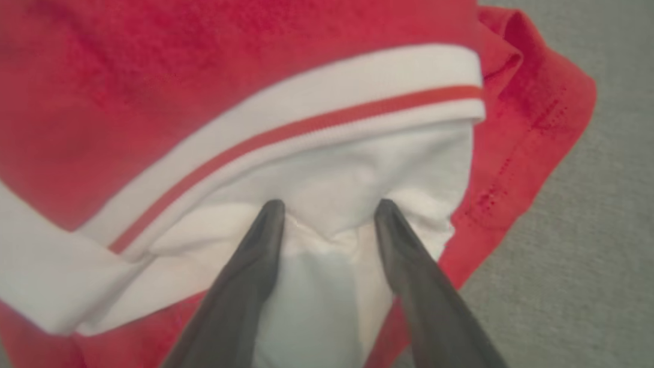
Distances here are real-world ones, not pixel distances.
dist the spot at <558, 12> to the spot at <609, 123>?
=> about 76 mm
Measure the spot at <563, 37> to the spot at <617, 156>, straight line.
=> about 72 mm
Which has the larger distance to the camera, the spot at <635, 208> or the spot at <558, 12>?
=> the spot at <558, 12>
